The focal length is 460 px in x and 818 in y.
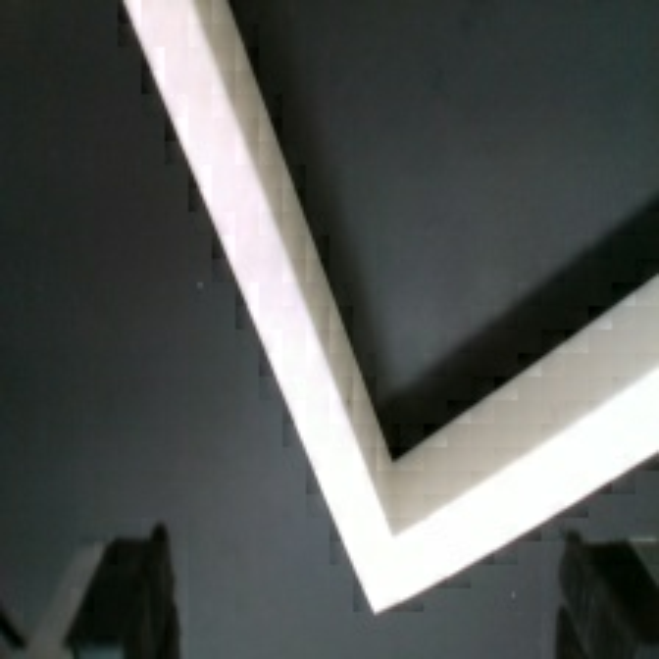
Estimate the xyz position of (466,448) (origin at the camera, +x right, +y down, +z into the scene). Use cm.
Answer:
(5.6, 3.0, 19.8)

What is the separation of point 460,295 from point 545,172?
4.2cm

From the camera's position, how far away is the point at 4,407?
0.789ft

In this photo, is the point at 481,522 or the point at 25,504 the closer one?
the point at 481,522

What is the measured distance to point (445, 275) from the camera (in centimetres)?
19.6

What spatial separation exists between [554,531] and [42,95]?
9.98 inches

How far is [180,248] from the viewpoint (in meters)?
0.21

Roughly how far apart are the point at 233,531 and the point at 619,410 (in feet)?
0.59

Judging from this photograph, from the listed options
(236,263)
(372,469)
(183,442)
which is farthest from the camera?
(183,442)

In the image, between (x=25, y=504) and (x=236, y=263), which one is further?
(x=25, y=504)

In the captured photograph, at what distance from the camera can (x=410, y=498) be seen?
0.20 meters

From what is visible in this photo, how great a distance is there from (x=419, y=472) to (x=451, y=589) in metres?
0.05

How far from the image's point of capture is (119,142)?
0.20 metres

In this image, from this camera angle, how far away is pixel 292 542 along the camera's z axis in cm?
24.2

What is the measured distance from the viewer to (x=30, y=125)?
19.9 cm

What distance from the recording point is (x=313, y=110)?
0.18 metres

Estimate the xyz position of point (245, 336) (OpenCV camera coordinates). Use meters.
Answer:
(-0.041, 0.003, 0.214)

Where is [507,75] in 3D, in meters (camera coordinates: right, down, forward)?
(0.064, -0.052, 0.173)

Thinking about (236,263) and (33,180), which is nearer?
(236,263)

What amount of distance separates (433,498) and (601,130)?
102 millimetres

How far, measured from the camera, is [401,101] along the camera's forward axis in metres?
0.18

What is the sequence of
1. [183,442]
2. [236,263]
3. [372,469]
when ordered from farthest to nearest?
1. [183,442]
2. [372,469]
3. [236,263]

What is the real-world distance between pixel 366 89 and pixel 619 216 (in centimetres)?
10.2
